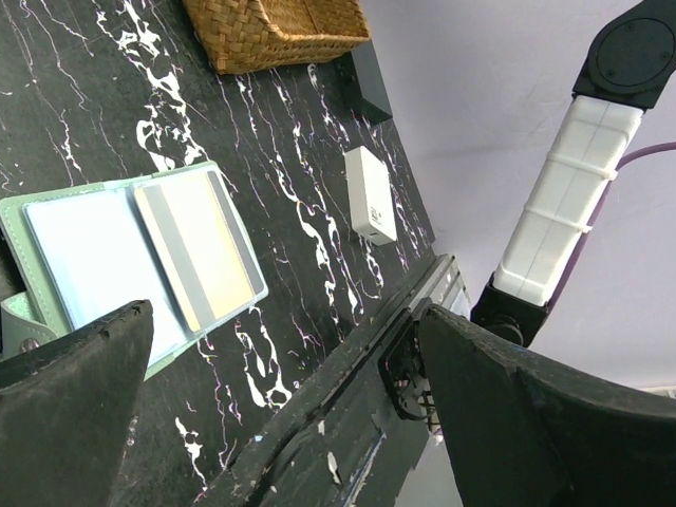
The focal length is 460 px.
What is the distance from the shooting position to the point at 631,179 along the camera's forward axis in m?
0.68

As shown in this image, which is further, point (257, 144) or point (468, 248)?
point (468, 248)

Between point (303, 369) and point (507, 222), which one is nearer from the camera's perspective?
point (303, 369)

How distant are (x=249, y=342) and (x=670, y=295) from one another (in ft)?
2.19

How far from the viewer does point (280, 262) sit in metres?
0.37

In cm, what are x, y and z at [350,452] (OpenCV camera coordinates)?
(1.0, 16.9, 38.8)

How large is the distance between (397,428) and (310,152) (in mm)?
295

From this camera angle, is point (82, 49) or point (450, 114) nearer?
point (82, 49)

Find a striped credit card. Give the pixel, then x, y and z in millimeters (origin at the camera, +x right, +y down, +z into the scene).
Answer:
[194, 248], at (-85, -3, 263)

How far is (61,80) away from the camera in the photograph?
0.767ft

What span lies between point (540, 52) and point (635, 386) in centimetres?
53.3

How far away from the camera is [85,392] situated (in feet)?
0.31

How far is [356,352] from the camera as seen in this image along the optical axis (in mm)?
444

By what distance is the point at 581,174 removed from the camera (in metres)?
0.43

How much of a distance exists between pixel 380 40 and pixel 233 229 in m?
0.57

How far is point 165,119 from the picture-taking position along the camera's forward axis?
296mm

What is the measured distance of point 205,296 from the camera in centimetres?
26.2

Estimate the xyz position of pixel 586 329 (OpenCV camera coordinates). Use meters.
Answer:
(0.393, 0.120, 0.764)
